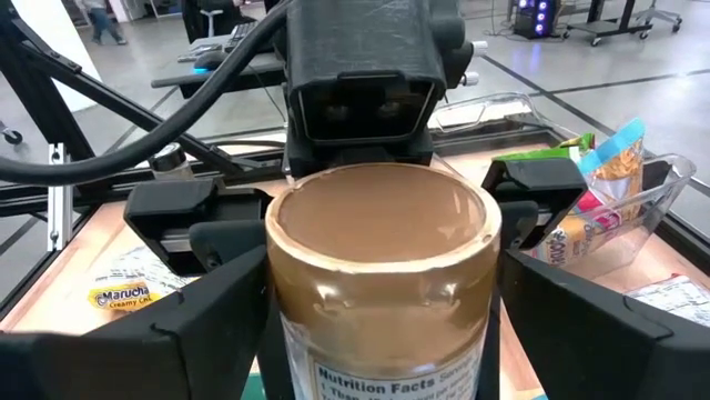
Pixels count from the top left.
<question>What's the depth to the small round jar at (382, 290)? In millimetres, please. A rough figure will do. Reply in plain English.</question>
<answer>Roughly 72 mm from the viewpoint.</answer>
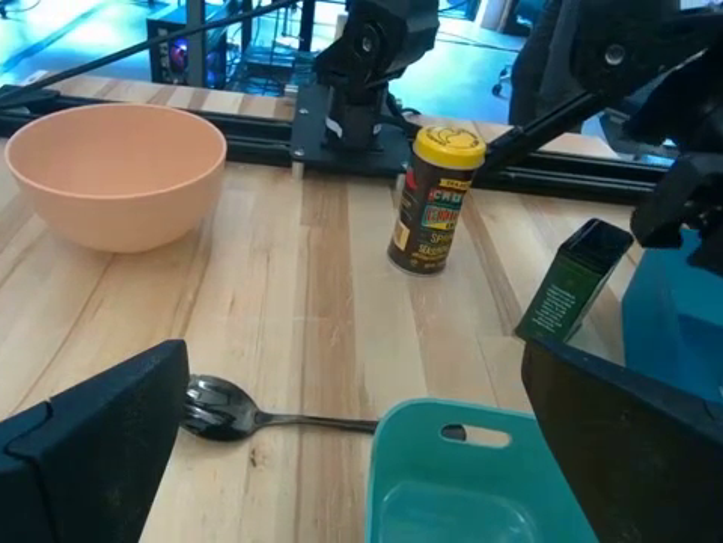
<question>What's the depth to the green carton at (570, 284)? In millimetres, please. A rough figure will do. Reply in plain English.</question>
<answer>Roughly 318 mm from the viewpoint.</answer>
